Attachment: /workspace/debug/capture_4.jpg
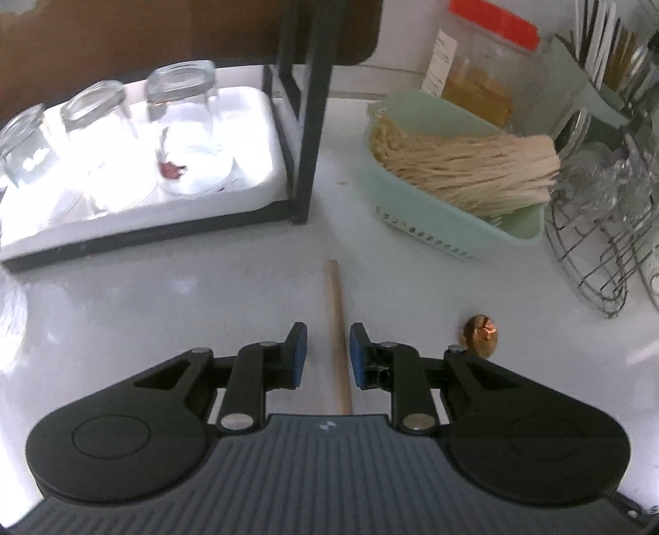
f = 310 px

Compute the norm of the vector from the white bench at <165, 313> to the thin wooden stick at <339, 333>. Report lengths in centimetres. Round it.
11 cm
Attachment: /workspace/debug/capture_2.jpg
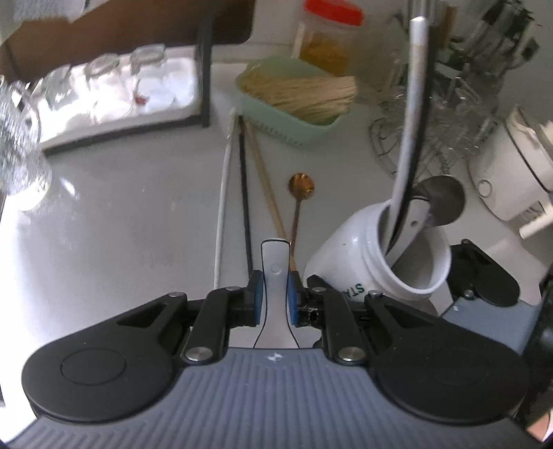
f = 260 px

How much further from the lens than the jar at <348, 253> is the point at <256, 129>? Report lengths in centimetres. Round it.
18 cm
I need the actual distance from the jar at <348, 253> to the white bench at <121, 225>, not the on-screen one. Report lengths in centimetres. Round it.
23 cm
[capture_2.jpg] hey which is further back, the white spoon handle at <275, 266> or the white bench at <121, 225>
the white bench
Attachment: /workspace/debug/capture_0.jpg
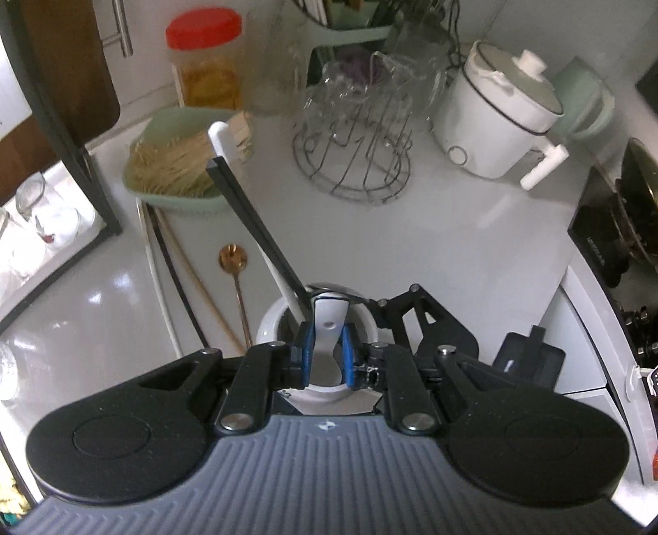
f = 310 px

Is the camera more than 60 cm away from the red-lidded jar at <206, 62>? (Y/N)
N
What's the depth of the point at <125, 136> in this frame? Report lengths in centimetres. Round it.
37 cm
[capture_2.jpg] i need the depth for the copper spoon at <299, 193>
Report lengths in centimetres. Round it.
30 cm
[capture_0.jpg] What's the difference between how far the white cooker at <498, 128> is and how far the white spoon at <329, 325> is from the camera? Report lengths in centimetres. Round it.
22 cm
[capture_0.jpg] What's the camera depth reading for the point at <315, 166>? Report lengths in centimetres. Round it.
40 cm
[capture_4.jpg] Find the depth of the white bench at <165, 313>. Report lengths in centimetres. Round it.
17 cm
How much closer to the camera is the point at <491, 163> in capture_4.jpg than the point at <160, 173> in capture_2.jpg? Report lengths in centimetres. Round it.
9 cm
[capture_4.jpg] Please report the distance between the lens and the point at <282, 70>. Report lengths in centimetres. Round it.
18 cm
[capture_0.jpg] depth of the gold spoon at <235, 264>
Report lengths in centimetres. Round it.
32 cm
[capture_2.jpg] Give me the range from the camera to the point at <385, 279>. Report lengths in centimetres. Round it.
14 cm
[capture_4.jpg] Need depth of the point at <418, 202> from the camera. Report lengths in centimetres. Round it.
18 cm
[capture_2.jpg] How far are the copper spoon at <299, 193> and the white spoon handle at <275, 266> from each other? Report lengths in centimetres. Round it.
17 cm
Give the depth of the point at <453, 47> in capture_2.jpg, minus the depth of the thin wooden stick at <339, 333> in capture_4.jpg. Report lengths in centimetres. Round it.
18 cm
